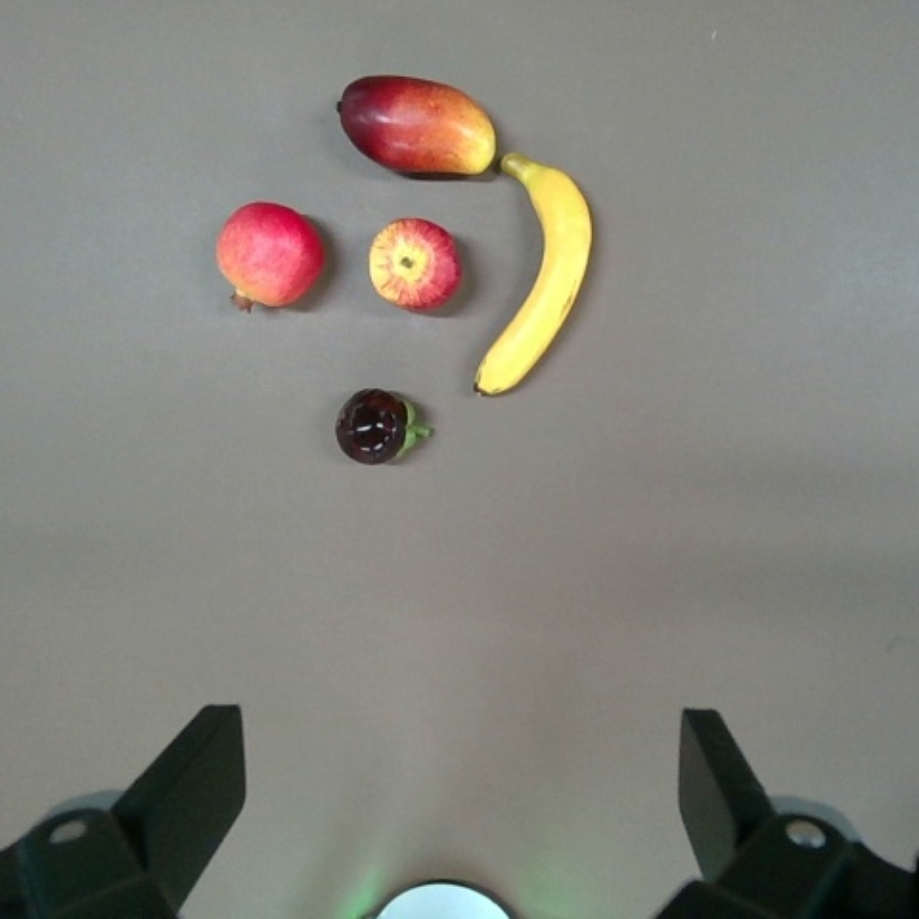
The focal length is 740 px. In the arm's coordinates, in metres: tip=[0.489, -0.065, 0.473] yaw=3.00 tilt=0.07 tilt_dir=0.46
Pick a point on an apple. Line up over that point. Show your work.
Apple: pixel (414, 259)
Spot straight below the gripper: (527, 469)
Error right in the image ≈ -0.080 m
Error up in the image ≈ 0.167 m
Image right, in the arm's axes = (cos(yaw), sin(yaw)) = (cos(3.00), sin(3.00)) = (-0.990, 0.141)
Image up, in the arm's axes = (-sin(yaw), cos(yaw)) = (-0.141, -0.990)
Move = error right × image right + error up × image up = -0.080 × (-0.990, 0.141) + 0.167 × (-0.141, -0.990) = (0.056, -0.177) m
Target = tip + move = (0.489, -0.065) + (0.056, -0.177) = (0.545, -0.242) m
Distance to move = √(0.056² + (-0.177)²) = 0.186 m
Lined up before moving (within 0.02 m)? 0.186 ≥ 0.02, so no
